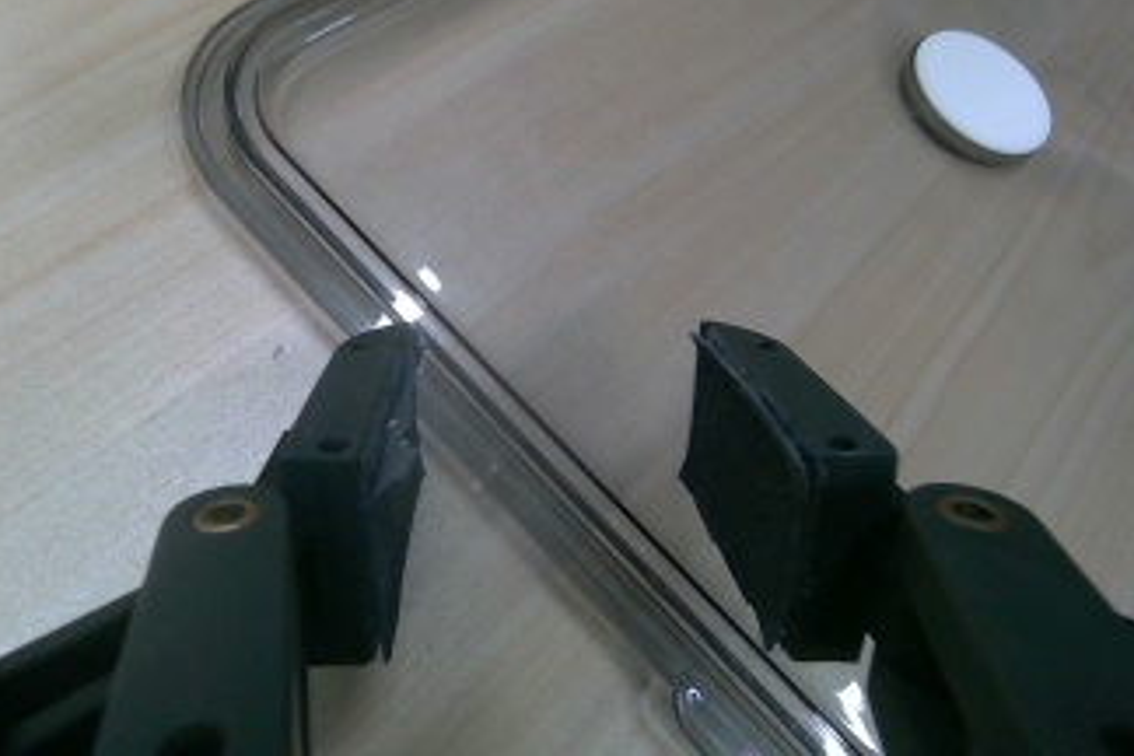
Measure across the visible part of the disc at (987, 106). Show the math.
Real size ≈ 3.5 cm
Opposite edges: (915, 52), (1038, 145)
Size in the image = √((1038 - 915)² + (145 - 52)²) = 154 px
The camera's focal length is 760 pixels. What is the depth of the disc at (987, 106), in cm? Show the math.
Distance from the camera = focal length · real size / size in the image = 760 · 3.5 / 154 = 17.3 cm
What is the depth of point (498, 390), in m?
0.122
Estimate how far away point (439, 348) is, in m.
0.123
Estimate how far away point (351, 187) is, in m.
0.131
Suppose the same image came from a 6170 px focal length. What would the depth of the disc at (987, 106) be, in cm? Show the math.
Distance from the camera = focal length · real size / size in the image = 6170 · 3.5 / 154 = 140.2 cm
